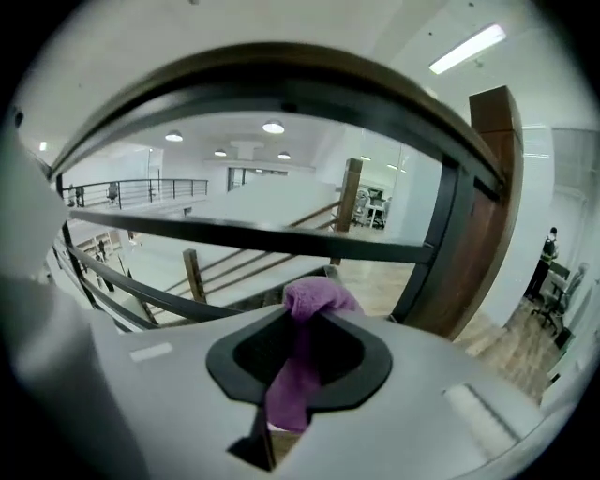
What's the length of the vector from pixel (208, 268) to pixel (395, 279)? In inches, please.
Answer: approx 95.7 inches
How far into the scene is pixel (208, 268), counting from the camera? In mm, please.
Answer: Maybe 1703 millimeters.
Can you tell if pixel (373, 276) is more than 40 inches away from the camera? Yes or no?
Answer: yes
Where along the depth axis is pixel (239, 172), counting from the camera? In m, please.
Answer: 6.916 meters, roughly.
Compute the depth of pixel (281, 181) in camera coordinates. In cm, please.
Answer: Estimated at 149.1 centimeters.
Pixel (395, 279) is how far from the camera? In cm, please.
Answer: Its depth is about 149.3 centimeters.
